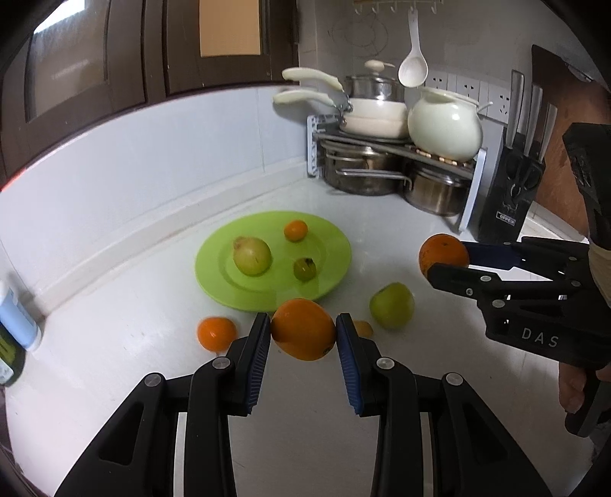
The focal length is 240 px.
**Question:** will need to grip the orange seen at (302, 327), how wide is it
No need to be exact. Answer in a sentence.
**Answer:** The span of the orange seen at (302, 327) from edge to edge is 0.03 m.

**Question:** How far away from the viewer does the green plate sit? No need to be exact. Answer in a sentence.
**Answer:** The estimated depth of the green plate from the camera is 0.35 m.

**Question:** Which one is less deep in the scene, the orange seen at (302, 327) or the green fruit seen at (391, 306)? Answer in a sentence.
**Answer:** For the orange seen at (302, 327) versus the green fruit seen at (391, 306), closer to the camera is the orange.

